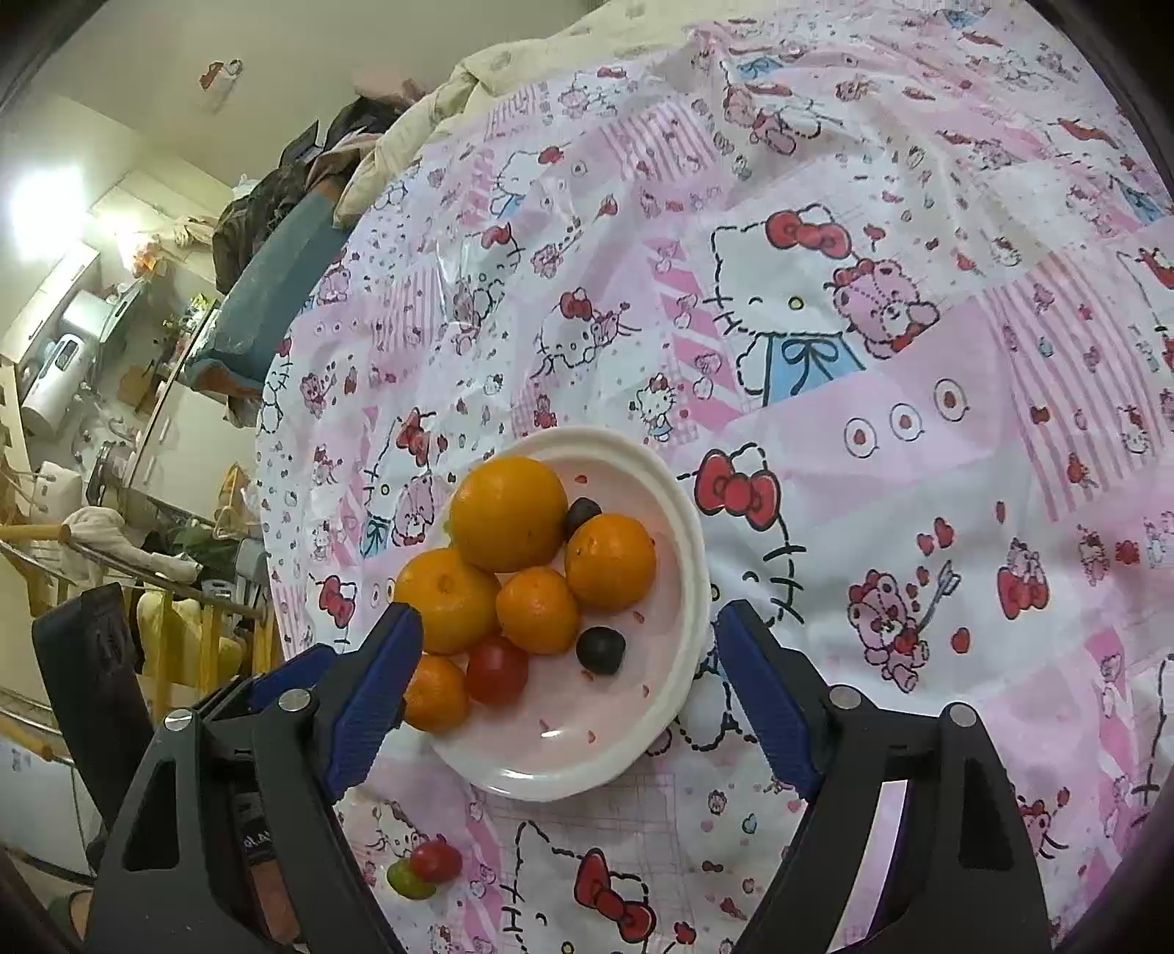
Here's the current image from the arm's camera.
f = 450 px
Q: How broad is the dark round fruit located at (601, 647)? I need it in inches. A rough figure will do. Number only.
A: 1
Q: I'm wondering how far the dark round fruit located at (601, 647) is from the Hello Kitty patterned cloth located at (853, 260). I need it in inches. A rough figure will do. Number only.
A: 9
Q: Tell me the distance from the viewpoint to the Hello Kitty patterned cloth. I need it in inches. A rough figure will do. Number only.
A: 7
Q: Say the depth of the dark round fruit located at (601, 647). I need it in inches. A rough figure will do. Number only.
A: 8
